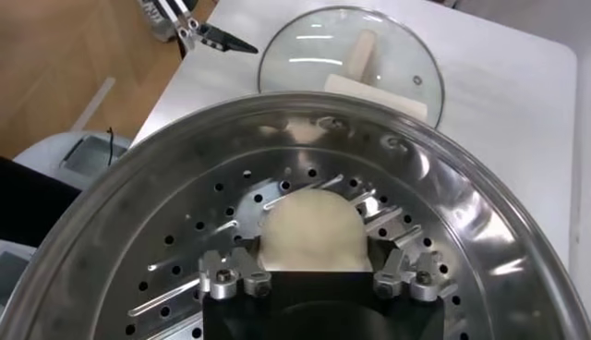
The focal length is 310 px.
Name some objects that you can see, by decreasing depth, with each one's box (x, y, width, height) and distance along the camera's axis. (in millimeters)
1. glass pot lid: [258, 6, 186, 122], 488 mm
2. metal steamer pot: [0, 92, 591, 248], 210 mm

